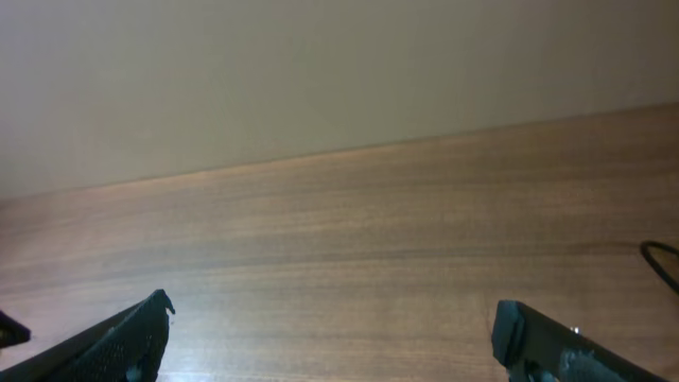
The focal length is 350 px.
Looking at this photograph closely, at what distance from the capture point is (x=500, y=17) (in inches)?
17.75

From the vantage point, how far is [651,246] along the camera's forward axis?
364 millimetres

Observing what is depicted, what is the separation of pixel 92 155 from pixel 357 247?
578mm

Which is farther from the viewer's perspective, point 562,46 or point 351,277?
point 562,46

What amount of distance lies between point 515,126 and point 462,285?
0.311m

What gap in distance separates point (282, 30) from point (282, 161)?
9.17 inches

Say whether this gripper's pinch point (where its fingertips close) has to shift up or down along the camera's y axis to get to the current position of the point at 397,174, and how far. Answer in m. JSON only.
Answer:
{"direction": "up", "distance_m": 0.059}

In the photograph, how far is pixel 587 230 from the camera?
39.5 centimetres

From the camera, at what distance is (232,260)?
49.0 centimetres

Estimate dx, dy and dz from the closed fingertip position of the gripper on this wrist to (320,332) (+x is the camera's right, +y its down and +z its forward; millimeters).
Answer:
(-17, 124, 287)

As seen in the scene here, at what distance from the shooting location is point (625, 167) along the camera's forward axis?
1.466ft

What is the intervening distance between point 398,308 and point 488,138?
32.5cm

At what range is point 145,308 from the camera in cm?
8.4

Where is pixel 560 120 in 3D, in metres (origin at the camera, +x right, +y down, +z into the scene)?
(0.357, -0.111, 0.542)

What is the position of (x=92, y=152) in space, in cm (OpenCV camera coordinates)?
(-48.0, -7.5, 67.3)

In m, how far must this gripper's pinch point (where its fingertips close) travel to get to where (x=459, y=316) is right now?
0.310

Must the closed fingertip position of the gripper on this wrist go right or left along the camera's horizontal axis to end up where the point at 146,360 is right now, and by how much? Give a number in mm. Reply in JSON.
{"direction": "left", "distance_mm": 47}

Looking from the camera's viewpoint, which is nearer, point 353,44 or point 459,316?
point 459,316

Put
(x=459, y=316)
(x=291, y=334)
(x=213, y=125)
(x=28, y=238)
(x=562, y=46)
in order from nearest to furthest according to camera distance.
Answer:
(x=459, y=316) < (x=291, y=334) < (x=562, y=46) < (x=213, y=125) < (x=28, y=238)

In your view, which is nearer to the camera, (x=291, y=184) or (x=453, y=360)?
(x=453, y=360)

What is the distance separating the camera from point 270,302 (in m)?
0.426

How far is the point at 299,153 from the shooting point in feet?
2.084

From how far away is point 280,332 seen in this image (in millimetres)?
394

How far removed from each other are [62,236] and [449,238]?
0.685m

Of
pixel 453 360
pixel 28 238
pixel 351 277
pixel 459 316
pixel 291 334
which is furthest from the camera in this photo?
pixel 28 238

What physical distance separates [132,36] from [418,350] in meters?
0.571

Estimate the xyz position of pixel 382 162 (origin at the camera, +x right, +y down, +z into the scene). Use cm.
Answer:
(7.7, -4.5, 57.0)
